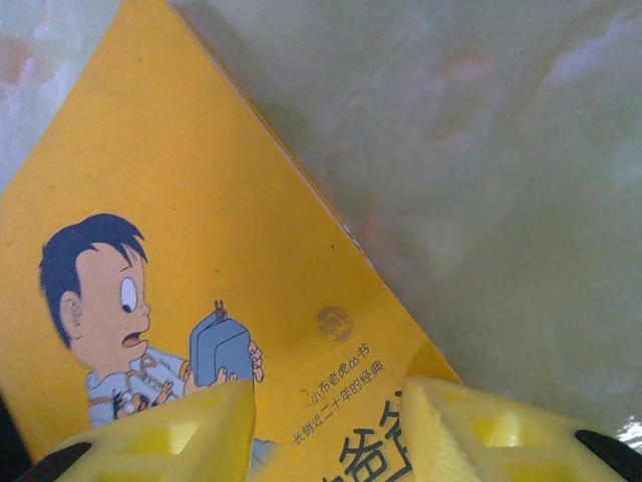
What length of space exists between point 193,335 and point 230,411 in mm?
46

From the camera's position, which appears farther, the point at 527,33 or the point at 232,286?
the point at 232,286

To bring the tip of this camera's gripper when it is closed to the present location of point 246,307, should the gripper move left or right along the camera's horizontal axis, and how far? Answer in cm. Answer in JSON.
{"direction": "left", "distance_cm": 2.3}

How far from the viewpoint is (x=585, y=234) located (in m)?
0.076

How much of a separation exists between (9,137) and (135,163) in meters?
0.121

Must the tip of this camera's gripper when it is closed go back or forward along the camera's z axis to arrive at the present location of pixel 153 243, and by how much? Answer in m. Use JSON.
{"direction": "forward", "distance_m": 0.023}

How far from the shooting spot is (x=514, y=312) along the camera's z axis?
87 mm

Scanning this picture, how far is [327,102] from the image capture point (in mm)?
97

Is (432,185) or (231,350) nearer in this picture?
(432,185)

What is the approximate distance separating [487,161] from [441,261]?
0.081 ft

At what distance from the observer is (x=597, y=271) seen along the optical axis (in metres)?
0.077

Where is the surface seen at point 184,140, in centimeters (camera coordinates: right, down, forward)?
(-3.9, -2.8, 10.8)

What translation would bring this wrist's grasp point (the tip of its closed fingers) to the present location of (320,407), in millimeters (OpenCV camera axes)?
(-3, 6, 7)

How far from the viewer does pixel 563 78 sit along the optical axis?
0.072m

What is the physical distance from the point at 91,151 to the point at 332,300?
9.0 cm

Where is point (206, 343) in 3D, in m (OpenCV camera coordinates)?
(-0.034, 0.029, 0.112)

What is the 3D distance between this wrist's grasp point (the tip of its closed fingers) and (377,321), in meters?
0.021

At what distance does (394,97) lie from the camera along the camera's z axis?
0.291 feet

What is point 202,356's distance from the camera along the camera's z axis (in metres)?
0.114

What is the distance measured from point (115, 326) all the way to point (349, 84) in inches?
4.09

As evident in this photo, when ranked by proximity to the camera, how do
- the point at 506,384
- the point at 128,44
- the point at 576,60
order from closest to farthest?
the point at 576,60 → the point at 506,384 → the point at 128,44

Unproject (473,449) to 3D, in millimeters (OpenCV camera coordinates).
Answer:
(23, 32, 59)

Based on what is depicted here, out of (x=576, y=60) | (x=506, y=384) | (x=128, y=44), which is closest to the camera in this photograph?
(x=576, y=60)

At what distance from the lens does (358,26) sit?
89 mm

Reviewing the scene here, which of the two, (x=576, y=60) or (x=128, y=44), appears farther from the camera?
(x=128, y=44)

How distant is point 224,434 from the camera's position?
0.226 ft
